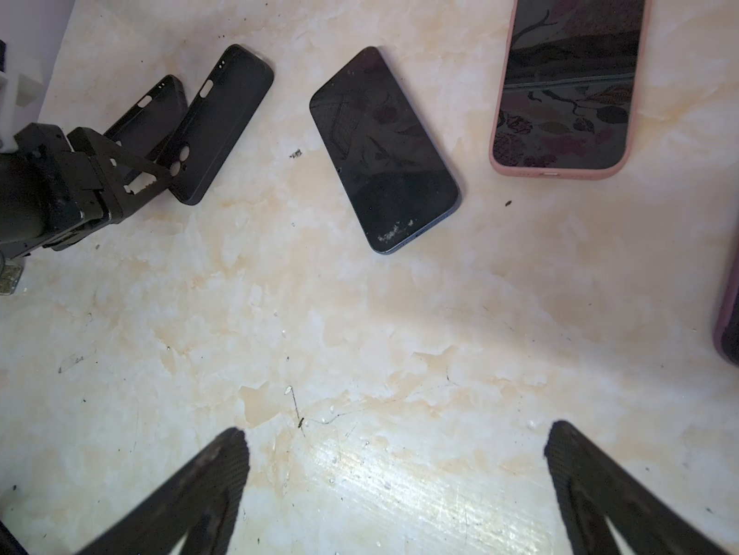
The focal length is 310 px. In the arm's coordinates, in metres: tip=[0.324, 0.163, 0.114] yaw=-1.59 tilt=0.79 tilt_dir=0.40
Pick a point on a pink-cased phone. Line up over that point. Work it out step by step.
Pink-cased phone: pixel (508, 170)
Going straight down, the gripper lands at: (457, 393)
Offset right in the picture: about 0.040 m
Offset up in the picture: about 0.124 m
Picture right, in the arm's axes = (cos(yaw), sin(yaw)) = (cos(-1.59), sin(-1.59)) = (-0.019, -1.000)
Picture up, in the arm's axes = (-sin(yaw), cos(yaw)) = (1.000, -0.019)
Move = offset right * picture right + offset up * picture up = 0.040 * (-0.019, -1.000) + 0.124 * (1.000, -0.019) = (0.123, -0.042) m
Target = tip + move = (0.324, 0.163) + (0.123, -0.042) = (0.447, 0.121) m
Length of the move = sqrt(0.123^2 + (-0.042)^2) = 0.130 m
Lined up already (within 0.02 m)? 0.130 >= 0.02, so no
